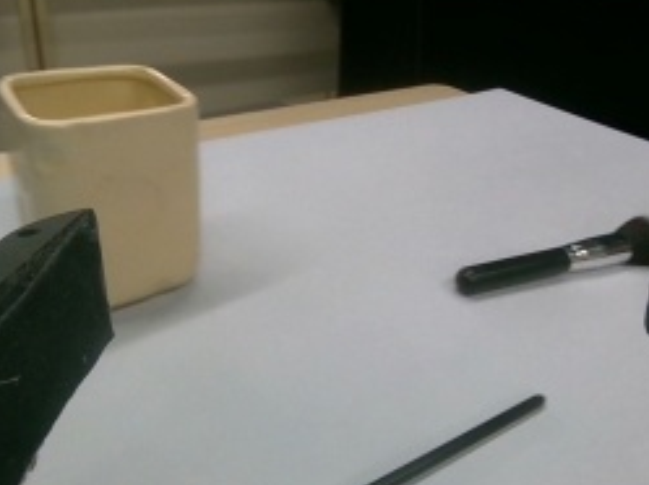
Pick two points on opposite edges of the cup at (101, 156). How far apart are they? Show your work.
Actual size ≈ 12.8 cm
Edges: (95, 69), (111, 303)
Apparent size = sqrt((111 - 95)^2 + (303 - 69)^2) = 235 px
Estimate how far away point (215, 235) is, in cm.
37.1
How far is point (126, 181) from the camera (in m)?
0.265
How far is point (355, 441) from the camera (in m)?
0.238
